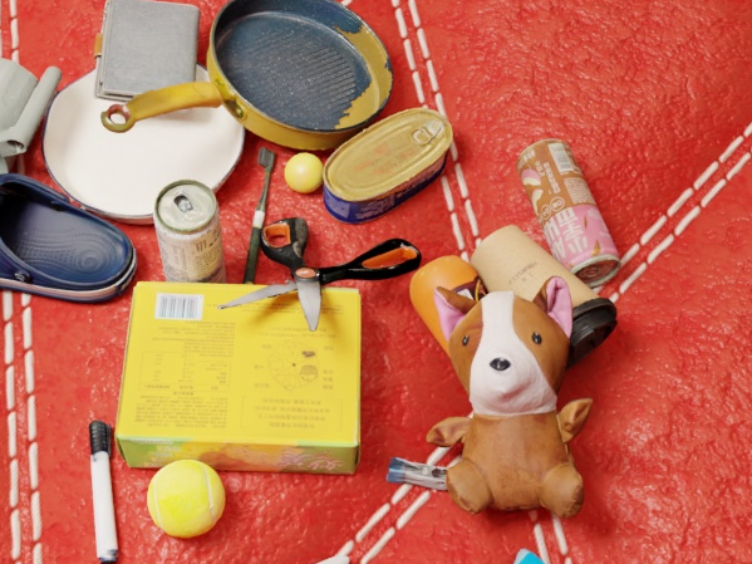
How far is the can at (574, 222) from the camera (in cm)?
113.1
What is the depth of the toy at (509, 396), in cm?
97.1
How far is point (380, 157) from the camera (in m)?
1.139
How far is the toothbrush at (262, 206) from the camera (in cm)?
114.6
